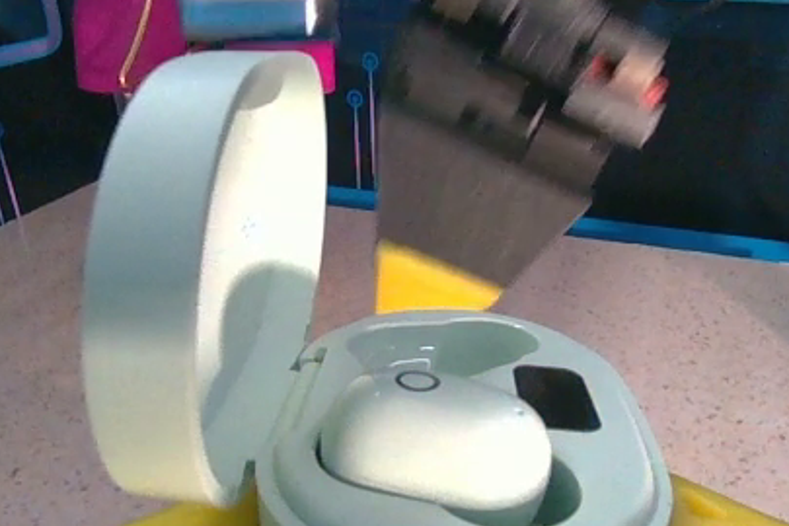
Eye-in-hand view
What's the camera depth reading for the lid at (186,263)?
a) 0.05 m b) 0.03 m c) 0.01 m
a
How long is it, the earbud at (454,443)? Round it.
0.02 m
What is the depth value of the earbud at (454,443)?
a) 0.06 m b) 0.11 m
a
